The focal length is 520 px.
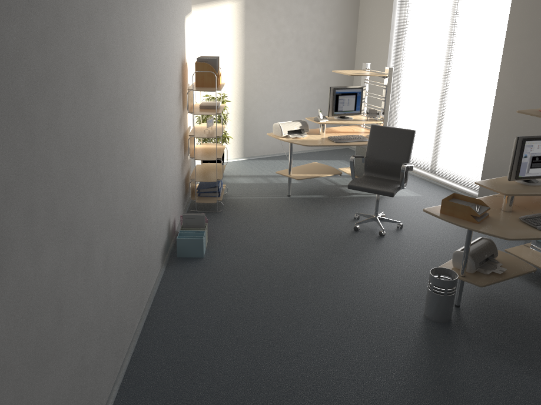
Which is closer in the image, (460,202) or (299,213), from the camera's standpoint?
(460,202)

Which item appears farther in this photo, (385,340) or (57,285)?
(385,340)

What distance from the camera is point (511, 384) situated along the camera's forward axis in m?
3.33

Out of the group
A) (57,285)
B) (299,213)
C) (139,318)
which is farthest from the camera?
(299,213)

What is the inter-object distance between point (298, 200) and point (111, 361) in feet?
11.8

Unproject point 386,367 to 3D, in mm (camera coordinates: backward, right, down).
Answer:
(-3473, 772, 1096)

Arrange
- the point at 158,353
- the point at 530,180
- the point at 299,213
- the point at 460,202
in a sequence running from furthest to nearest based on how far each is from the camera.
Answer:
1. the point at 299,213
2. the point at 530,180
3. the point at 460,202
4. the point at 158,353

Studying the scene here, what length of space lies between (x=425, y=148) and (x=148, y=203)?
456 cm

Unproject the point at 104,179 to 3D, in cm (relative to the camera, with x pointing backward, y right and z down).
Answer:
(-293, -92, -13)

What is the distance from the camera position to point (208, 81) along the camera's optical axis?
5618 mm

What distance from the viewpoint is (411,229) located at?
5.63 meters

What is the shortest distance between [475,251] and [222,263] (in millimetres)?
2189

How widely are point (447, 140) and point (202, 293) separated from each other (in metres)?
4.21

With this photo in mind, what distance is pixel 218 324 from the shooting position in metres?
3.89

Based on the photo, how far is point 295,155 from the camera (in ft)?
27.2

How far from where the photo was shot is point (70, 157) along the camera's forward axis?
241cm

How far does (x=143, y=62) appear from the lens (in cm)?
379

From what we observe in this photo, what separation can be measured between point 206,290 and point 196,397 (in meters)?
1.26

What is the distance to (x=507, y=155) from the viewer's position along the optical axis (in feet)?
19.8

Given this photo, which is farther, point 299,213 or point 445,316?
point 299,213

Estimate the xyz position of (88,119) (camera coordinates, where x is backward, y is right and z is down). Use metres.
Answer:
(-2.64, -0.91, -0.42)

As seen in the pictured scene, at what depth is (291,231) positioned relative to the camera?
5507 millimetres

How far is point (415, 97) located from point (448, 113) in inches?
26.1
